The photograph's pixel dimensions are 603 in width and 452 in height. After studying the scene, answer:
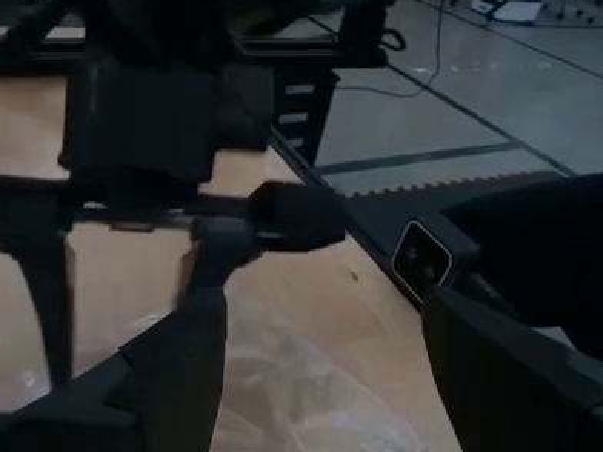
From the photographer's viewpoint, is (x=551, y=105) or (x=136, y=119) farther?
(x=551, y=105)

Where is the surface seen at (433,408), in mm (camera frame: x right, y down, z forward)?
(71, 99, 272)

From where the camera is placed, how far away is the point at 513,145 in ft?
7.851

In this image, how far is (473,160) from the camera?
2188mm

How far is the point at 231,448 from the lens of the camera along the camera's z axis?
0.770 ft

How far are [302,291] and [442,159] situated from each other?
1.951 metres

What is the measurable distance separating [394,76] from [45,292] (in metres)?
3.001

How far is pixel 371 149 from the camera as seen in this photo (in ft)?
6.982

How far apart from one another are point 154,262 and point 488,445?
0.278 metres

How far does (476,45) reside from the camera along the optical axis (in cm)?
382.0

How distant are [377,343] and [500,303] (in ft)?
0.250

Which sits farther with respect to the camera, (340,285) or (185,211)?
(340,285)

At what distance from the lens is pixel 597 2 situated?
15.098 feet

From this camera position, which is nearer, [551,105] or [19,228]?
[19,228]

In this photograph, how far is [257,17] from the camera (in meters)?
0.189

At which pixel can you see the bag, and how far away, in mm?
(299, 402), 261 mm

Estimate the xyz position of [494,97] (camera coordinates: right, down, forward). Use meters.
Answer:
(1.120, -0.747, 2.914)

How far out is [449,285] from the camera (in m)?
0.309
